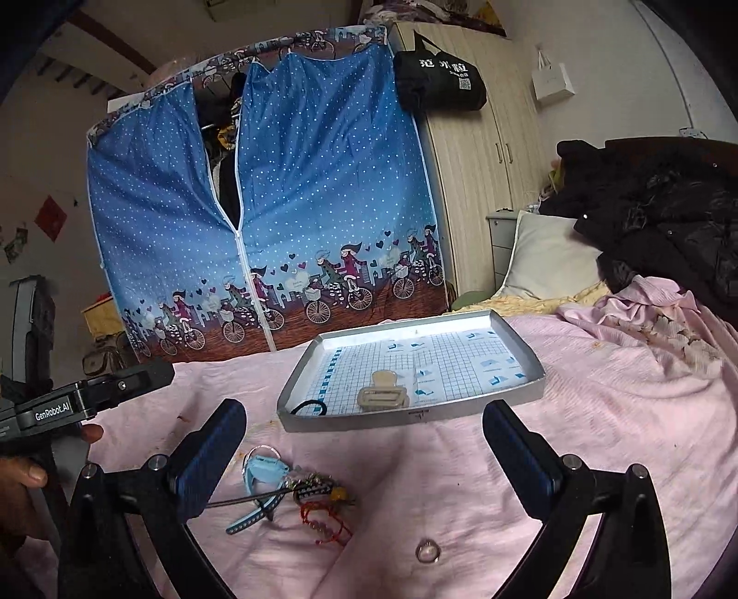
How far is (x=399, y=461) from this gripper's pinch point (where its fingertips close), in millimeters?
184

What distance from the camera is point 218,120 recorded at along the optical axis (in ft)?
2.72

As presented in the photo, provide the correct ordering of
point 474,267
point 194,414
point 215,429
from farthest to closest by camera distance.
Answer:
point 474,267
point 194,414
point 215,429

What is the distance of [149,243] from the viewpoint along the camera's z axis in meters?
0.91

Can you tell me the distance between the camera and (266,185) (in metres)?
0.96

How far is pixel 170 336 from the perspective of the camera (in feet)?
3.45

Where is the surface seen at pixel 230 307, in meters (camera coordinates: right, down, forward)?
(-0.538, -0.056, 1.051)

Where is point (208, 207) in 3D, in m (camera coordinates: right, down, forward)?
(-0.603, -0.443, 0.915)

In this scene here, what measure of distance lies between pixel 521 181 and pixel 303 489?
1.45 m

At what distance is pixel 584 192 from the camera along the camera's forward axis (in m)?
0.63

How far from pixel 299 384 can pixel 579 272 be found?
71.8 cm

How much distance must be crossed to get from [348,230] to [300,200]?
0.21 metres

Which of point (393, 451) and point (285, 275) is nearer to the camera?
point (393, 451)

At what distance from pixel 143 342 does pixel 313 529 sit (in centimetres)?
131.7

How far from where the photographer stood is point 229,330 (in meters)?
1.09

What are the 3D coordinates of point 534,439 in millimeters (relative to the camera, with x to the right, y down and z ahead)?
(55, 38, 74)

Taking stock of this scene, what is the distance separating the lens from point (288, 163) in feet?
3.09

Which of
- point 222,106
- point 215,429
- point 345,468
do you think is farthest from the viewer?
point 222,106

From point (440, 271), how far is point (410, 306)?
0.683ft

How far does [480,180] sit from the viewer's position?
1.08 meters

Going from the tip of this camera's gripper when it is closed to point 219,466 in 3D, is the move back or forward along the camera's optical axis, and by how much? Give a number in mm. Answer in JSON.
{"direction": "back", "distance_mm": 52}

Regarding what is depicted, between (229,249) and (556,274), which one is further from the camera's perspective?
(229,249)

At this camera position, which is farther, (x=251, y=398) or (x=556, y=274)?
(x=556, y=274)

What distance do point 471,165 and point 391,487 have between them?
1.26 metres

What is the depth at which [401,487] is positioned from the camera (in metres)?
0.24

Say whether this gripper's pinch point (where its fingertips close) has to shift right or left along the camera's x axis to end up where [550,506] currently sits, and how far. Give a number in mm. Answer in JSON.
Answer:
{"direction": "right", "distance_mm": 49}

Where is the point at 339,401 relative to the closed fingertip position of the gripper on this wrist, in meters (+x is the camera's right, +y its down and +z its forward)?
(-0.038, 0.080, 0.274)
